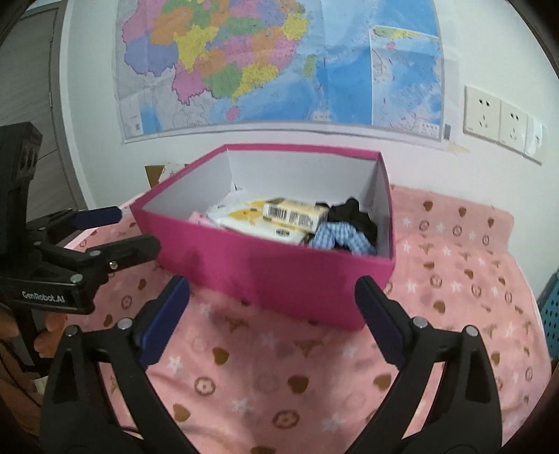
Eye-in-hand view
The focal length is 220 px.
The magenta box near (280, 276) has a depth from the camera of 18cm.
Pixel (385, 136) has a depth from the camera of 30cm.
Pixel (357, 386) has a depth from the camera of 13cm.
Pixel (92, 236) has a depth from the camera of 34cm.
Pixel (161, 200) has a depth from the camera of 27cm.
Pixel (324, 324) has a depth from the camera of 19cm.
